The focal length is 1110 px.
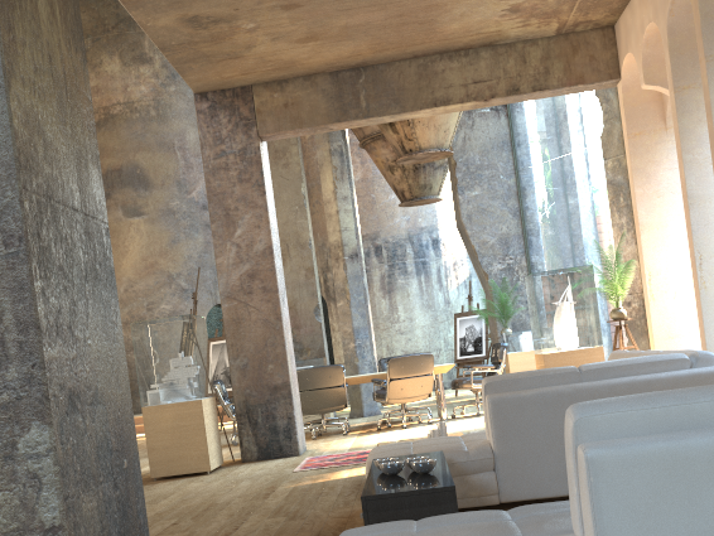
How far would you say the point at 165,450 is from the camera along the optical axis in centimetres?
1042

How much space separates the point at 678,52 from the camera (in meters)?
9.53

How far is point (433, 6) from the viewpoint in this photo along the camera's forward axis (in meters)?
9.95

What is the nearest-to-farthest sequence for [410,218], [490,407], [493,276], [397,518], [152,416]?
[397,518] < [490,407] < [152,416] < [493,276] < [410,218]

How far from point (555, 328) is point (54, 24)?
26.9 meters

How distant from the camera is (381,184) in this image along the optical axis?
2499cm

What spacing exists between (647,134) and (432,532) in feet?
29.2

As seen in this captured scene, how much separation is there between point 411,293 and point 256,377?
13.7 meters

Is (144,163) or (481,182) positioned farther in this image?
(144,163)

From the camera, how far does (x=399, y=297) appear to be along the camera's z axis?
24.8 metres

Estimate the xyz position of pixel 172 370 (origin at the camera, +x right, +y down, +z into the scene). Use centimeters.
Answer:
(-415, 229, 2461)

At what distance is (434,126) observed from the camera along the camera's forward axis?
15.8 metres

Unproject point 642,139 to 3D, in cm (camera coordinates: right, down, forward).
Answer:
(282, -125, 1142)

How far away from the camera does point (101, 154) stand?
2538cm

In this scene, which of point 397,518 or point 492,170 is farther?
point 492,170

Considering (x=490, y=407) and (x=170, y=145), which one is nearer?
(x=490, y=407)

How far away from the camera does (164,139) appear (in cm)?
2552

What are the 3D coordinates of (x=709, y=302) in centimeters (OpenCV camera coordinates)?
(289, 29, 936)

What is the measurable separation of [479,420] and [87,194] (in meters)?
9.26

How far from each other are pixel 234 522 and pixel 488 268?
37.8 ft

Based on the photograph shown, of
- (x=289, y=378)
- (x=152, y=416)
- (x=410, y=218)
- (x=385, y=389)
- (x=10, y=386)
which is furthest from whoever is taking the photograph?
(x=410, y=218)

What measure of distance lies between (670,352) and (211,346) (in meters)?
11.2

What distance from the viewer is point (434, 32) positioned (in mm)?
10718
